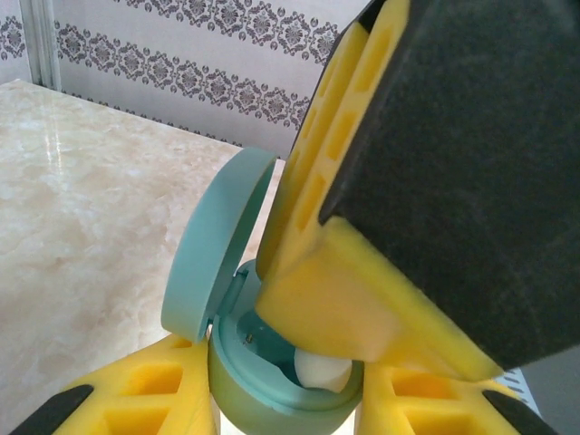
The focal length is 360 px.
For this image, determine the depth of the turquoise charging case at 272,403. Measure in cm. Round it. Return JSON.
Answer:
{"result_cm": 7}
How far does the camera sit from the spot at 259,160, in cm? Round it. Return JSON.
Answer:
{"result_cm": 9}
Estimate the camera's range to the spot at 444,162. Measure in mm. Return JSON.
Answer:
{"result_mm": 38}
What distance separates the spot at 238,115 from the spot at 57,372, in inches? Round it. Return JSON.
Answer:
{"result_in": 22}
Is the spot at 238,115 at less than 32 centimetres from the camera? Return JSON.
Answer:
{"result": false}
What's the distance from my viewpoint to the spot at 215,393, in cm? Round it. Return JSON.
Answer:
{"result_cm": 8}
